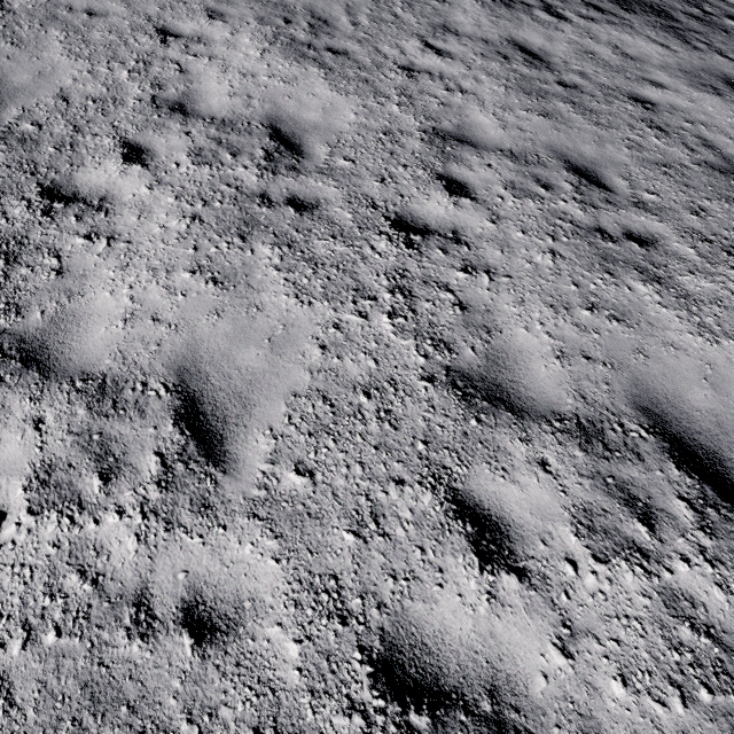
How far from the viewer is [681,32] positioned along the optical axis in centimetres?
880

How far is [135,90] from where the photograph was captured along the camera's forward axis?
17.9ft

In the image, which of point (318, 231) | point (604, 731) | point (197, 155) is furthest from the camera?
point (197, 155)

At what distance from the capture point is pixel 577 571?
8.55 ft

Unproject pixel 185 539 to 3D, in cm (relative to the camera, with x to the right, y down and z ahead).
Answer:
(-130, 123, 262)

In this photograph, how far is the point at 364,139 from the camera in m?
5.20

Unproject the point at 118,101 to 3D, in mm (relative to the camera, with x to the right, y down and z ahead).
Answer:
(-3578, -3826, 5289)

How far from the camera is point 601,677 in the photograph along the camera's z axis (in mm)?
2320

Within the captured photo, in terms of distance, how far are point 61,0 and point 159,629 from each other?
9836mm

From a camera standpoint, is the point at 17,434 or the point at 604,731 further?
the point at 17,434

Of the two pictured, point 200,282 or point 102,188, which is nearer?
point 200,282

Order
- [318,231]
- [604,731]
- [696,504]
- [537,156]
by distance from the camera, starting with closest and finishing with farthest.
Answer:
[604,731] → [696,504] → [318,231] → [537,156]

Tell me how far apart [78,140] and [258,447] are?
16.4 ft

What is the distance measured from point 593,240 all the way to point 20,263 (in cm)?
638

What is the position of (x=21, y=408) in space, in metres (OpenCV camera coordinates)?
(-2.89, 0.35, 3.06)

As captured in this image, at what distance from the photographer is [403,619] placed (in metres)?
2.43

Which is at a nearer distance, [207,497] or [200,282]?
[207,497]

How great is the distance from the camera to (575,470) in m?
2.97

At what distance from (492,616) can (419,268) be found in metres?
3.16

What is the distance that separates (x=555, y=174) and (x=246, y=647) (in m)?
6.22

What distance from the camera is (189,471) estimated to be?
9.32 ft

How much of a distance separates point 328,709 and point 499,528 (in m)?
1.58

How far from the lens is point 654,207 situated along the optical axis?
15.9 ft
